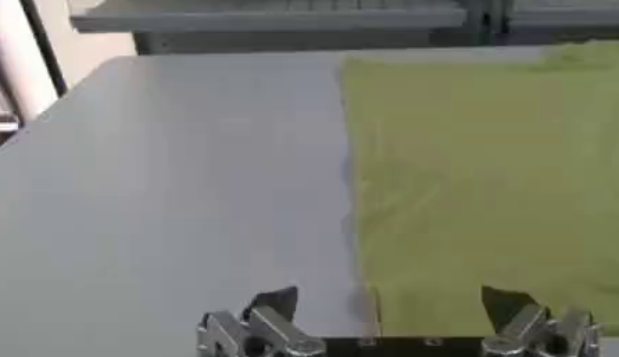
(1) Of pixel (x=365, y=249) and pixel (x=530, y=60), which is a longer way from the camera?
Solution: Pixel (x=530, y=60)
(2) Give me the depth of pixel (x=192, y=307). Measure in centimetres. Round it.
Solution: Roughly 27 centimetres
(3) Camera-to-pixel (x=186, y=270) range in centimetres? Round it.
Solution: Roughly 30 centimetres
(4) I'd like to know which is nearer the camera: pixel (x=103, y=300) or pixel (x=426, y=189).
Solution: Pixel (x=103, y=300)
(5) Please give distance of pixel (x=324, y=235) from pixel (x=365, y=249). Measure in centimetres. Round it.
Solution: Roughly 3 centimetres
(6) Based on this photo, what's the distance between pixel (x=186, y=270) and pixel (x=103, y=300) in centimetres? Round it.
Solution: Roughly 5 centimetres
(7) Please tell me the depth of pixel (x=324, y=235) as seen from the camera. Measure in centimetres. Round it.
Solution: Roughly 31 centimetres
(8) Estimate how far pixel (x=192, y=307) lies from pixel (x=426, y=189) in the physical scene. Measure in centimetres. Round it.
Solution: Roughly 19 centimetres
